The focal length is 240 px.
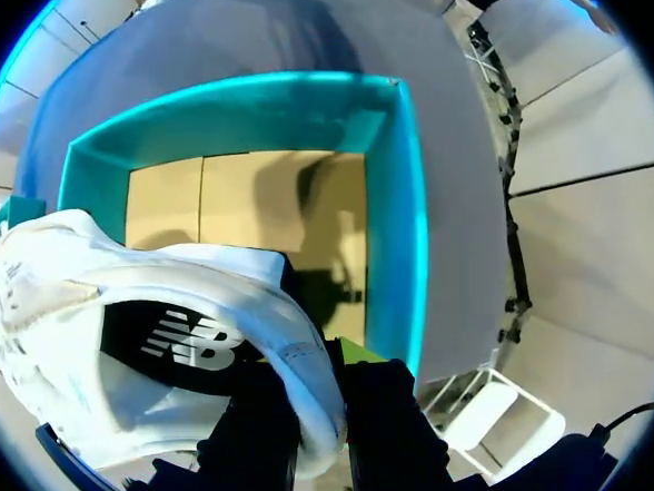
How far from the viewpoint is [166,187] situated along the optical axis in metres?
0.27

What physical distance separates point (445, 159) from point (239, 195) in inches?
11.24

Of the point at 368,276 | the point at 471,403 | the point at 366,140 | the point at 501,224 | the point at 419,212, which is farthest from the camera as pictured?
the point at 471,403

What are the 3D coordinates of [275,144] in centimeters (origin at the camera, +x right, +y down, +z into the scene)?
(-6.1, -12.1, 25.8)

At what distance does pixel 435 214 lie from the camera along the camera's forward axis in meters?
0.29

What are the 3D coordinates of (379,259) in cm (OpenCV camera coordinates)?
(5.2, 1.4, 22.7)

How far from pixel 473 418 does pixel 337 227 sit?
107.6cm

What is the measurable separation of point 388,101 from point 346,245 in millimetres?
168

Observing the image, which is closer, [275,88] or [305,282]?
[275,88]

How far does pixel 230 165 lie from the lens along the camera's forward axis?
10.73 inches

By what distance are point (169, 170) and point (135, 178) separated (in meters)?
0.07

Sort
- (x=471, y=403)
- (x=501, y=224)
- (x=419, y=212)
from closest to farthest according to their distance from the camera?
(x=419, y=212), (x=501, y=224), (x=471, y=403)

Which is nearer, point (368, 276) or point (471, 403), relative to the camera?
point (368, 276)

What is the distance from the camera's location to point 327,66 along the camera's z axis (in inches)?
11.16

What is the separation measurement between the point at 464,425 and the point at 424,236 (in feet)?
3.58

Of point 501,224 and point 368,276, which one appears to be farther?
point 501,224

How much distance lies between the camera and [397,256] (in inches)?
7.03

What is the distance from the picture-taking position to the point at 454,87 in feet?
0.97

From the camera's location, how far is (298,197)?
0.911ft

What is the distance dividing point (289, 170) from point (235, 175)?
7.0 centimetres

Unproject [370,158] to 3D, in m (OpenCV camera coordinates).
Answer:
(0.050, -0.099, 0.253)

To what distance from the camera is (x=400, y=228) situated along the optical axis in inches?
6.73

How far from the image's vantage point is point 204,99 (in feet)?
0.49
